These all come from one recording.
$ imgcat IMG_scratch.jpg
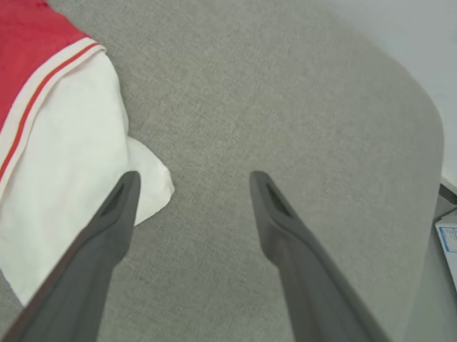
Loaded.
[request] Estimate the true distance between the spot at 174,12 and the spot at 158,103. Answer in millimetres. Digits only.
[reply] 88
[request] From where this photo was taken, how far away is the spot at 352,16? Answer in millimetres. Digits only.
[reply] 504
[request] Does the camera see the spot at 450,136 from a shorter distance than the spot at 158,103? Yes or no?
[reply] No.
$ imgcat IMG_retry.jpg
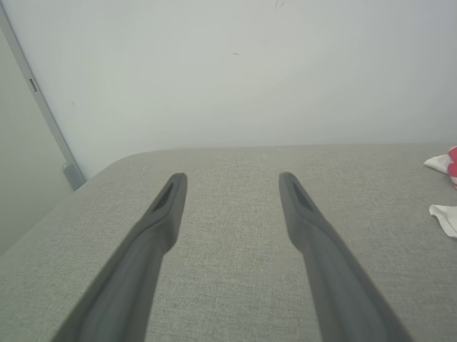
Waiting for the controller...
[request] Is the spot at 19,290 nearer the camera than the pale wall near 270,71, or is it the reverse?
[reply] spot at 19,290
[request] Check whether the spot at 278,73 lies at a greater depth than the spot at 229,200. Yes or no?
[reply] Yes.
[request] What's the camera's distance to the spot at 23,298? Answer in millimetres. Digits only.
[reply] 244
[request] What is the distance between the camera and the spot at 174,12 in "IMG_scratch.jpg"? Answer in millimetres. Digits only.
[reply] 232
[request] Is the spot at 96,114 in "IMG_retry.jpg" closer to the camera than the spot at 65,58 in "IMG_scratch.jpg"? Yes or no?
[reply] No.
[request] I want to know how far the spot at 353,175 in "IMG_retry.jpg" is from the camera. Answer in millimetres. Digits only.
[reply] 325
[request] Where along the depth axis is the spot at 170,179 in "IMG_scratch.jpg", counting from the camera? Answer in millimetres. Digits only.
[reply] 206
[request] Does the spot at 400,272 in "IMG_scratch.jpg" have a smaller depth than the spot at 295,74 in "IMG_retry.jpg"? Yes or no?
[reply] Yes.
